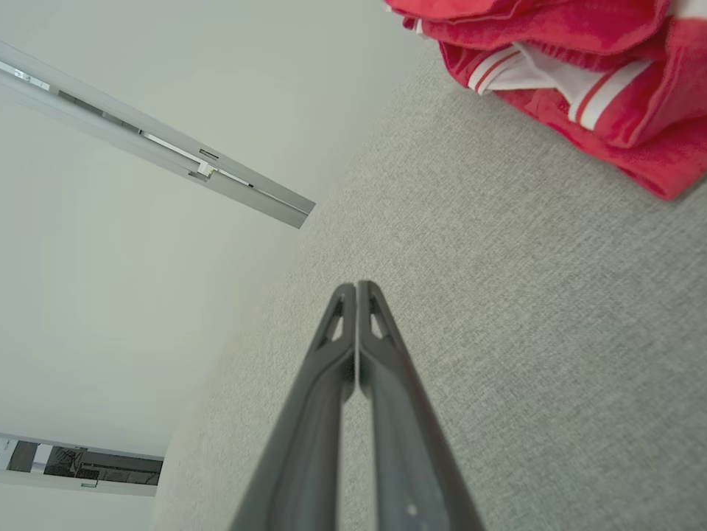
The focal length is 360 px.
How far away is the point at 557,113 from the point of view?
0.542 feet

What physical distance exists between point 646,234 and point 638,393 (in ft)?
0.183

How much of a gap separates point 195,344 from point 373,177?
82.3 centimetres

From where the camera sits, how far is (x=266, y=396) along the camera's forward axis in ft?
1.052

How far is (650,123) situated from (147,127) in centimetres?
73.5

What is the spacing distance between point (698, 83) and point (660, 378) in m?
0.089

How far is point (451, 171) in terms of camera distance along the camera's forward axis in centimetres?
22.9

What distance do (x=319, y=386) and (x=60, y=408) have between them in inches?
51.19

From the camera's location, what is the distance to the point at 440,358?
182 millimetres

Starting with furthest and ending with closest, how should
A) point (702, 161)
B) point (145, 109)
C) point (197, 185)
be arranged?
point (197, 185) → point (145, 109) → point (702, 161)

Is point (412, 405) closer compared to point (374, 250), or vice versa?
point (412, 405)

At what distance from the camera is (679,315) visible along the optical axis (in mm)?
116

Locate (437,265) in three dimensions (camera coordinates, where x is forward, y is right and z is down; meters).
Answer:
(0.208, 0.047, 0.000)

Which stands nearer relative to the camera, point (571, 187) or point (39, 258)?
point (571, 187)

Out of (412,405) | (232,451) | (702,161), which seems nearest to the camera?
(412,405)

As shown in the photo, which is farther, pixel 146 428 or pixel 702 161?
pixel 146 428

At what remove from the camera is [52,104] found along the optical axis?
23.22 inches

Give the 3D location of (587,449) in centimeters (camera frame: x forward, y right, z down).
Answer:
(12.4, 8.0, 6.3)

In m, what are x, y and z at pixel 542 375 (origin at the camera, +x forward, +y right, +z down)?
(0.143, 0.074, 0.043)

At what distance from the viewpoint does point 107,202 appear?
2.302ft

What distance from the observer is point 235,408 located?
37.4 cm

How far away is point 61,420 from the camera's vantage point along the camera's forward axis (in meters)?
1.018

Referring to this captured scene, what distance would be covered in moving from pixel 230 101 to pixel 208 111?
0.146 feet
